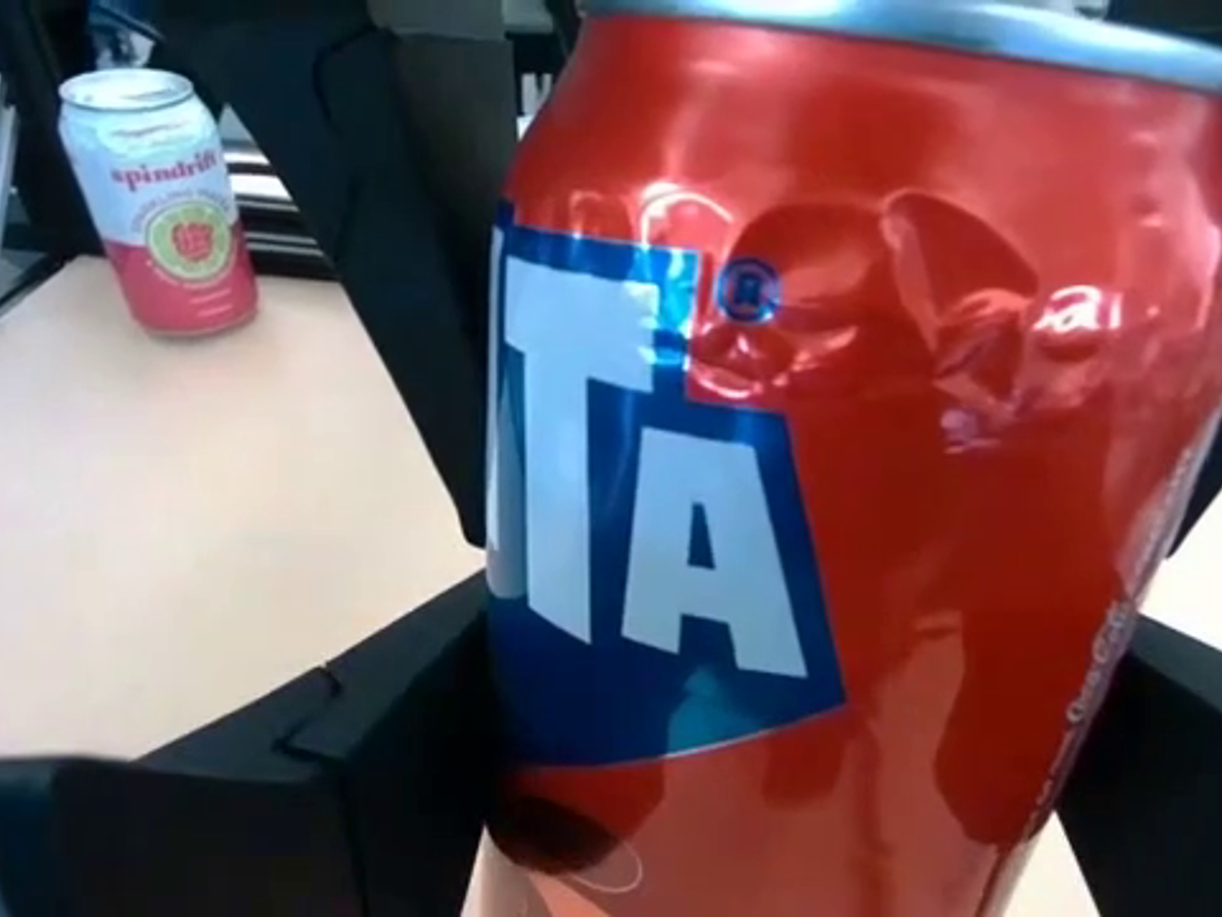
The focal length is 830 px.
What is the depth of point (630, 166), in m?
0.054
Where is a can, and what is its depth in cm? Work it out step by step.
Location: (143, 141)
Endpoints: (124, 69), (190, 333)
Size in pixels = sqrt((190 - 124)**2 + (333 - 69)**2) = 272 px
Physical size ~ 13.0 cm
Depth = focal length * physical size / size in pixels = 830 * 13.0 / 272 = 39.7 cm
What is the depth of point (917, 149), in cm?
5.0
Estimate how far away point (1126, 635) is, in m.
0.067
